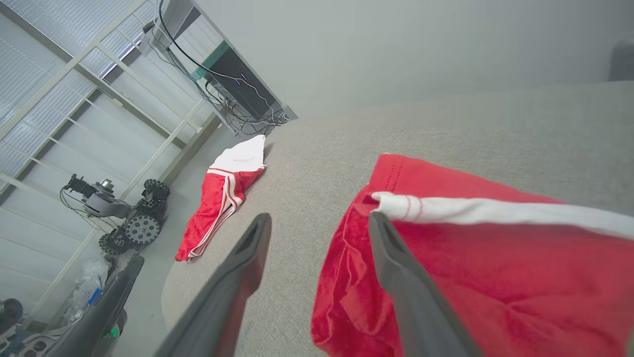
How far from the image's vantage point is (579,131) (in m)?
0.203

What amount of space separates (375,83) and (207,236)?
57.0 cm

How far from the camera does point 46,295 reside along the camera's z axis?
70.66 inches

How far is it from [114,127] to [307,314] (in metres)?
2.457

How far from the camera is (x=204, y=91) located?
1538 millimetres

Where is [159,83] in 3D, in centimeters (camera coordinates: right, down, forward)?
(-133.9, -80.9, 206.0)

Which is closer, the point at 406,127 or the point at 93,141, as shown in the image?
the point at 406,127

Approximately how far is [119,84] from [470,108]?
8.162 feet

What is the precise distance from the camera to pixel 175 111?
2.173 metres

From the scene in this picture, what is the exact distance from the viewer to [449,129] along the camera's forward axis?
0.936 feet

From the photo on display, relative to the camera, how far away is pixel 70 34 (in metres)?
1.657

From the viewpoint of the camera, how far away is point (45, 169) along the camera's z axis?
68.62 inches

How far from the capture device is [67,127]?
5.866ft

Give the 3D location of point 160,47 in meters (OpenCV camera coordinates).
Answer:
(-0.817, -0.680, 1.253)

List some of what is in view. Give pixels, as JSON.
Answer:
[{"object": "garment", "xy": [495, 263]}]

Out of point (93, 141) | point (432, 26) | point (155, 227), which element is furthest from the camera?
point (93, 141)

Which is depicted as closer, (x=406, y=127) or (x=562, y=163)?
(x=562, y=163)

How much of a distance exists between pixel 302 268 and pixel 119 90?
242.8 cm
